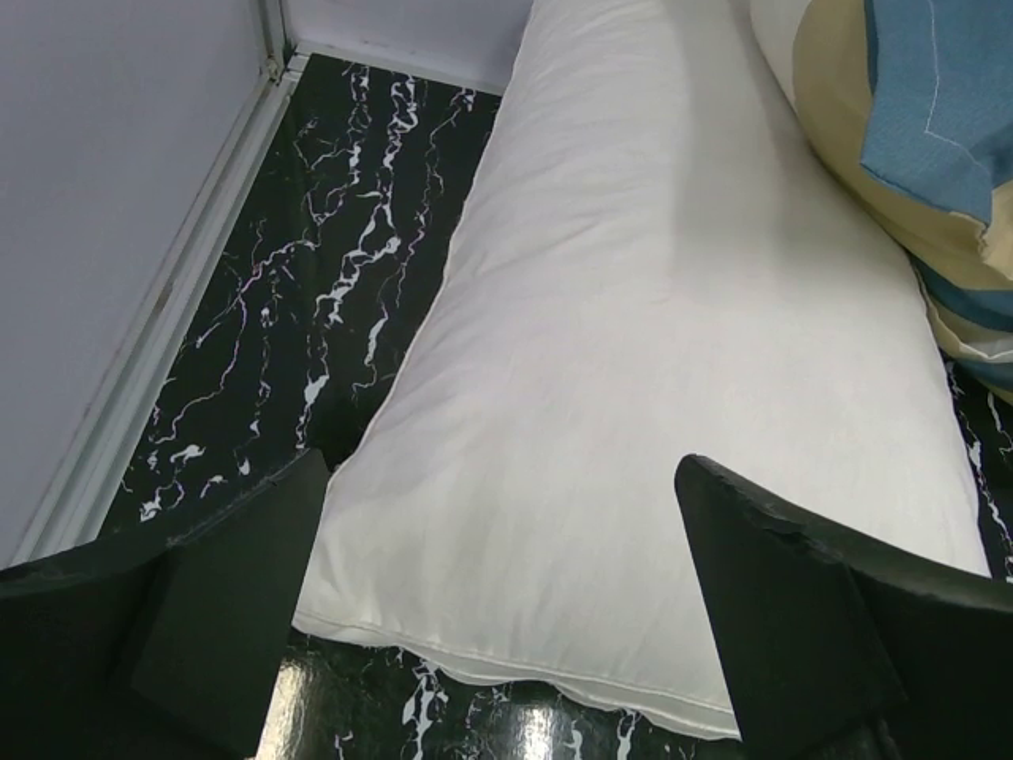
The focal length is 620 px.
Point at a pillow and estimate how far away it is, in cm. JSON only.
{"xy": [667, 292], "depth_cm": 30.8}
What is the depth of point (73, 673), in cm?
6.9
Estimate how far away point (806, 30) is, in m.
0.323
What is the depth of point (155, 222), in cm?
51.5
